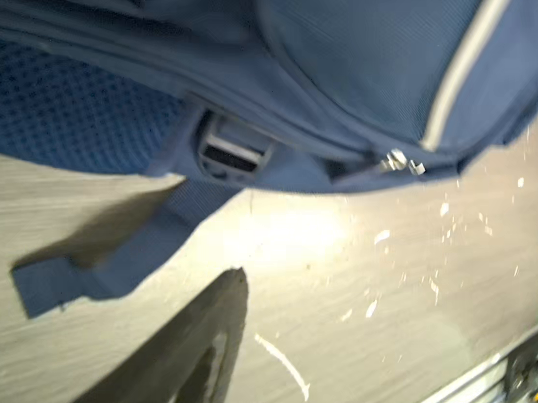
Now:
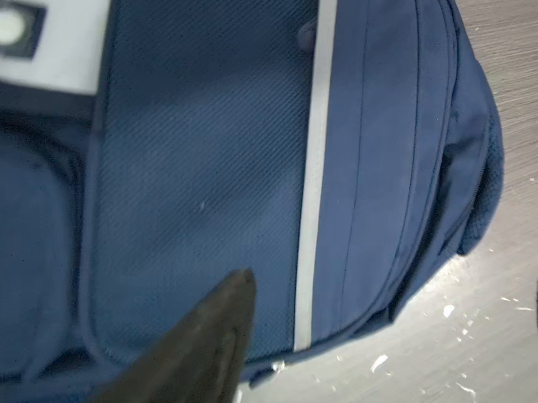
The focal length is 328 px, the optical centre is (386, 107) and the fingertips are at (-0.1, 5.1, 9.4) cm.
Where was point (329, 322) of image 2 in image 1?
[452, 134]
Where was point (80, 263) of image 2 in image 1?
out of view
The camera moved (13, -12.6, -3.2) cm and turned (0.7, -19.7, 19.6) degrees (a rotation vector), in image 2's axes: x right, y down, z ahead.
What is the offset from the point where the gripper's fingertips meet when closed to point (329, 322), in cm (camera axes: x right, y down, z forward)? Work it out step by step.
Match in image 1: (452, 134)
Lens distortion: small
With the camera's turn undone = (452, 134) rotated by (-0.7, 19.7, -19.6) degrees = (589, 94)
Disparity in x = 589 − 329 = 260 px
Pixels from centre = 589 − 386 = 203 px
Depth = (focal length × move right − pixels from centre × move ahead) ÷ disparity = (328 × 13 − 203 × (-3.2)) ÷ 260 = (4264 − (-649.6)) ÷ 260 = 4913.6 ÷ 260 = 18.9 cm
Right of the camera ≈ -3.3 cm
Down from the camera ≈ 11.6 cm
From the fingertips = (right, down, depth) − fingertips = (-3.3, 11.6, 18.9) − (-0.1, 5.1, 9.4) = (-3.2, 6.5, 9.5) cm
Would the fingertips close on that exact spot? no
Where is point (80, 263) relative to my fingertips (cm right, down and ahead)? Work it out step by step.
Match in image 1: out of view, so can't triangulate
Estimated depth ≈ 15.9 cm
Right of the camera ≈ -15.0 cm
Down from the camera ≈ 7.1 cm
From the fingertips = (right, down, depth) − fingertips = (-15.0, 7.1, 15.9) − (-0.1, 5.1, 9.4) = (-14.9, 2.0, 6.5) cm
Would the fingertips close on that exact spot? no
